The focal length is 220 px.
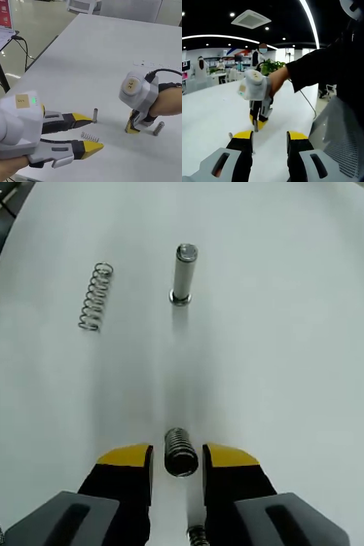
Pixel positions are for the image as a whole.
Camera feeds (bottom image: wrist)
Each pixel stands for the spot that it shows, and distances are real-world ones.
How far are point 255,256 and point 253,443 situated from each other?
0.157m

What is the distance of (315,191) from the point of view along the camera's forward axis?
209mm

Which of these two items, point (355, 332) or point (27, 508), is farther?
point (355, 332)

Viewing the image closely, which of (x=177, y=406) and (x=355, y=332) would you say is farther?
(x=355, y=332)

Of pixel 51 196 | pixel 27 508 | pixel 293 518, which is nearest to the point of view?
pixel 293 518

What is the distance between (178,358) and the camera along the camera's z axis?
0.151 m

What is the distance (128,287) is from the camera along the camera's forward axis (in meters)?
0.156

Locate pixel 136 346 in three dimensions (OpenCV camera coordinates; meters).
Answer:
(-0.032, -0.013, 0.150)

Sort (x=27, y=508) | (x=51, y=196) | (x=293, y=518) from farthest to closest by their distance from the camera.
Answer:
(x=51, y=196)
(x=27, y=508)
(x=293, y=518)

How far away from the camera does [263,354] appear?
0.157m

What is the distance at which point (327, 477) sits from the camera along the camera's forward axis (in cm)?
14.5

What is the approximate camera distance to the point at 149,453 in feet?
0.322

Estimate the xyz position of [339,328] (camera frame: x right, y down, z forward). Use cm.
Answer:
(15.3, -3.2, 16.8)

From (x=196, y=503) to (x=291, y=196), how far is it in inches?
13.87

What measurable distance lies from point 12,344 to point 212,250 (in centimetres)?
18.9

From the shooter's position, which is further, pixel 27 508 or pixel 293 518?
pixel 27 508

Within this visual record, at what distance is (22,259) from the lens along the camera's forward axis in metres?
0.154

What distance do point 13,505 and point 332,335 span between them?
1.078 ft

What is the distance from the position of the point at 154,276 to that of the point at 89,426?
12.3 cm

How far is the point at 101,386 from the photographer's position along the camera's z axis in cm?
14.3

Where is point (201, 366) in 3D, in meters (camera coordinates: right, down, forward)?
(0.013, 0.002, 0.151)

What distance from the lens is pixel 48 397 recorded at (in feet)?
0.454

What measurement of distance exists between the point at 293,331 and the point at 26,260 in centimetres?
25.5
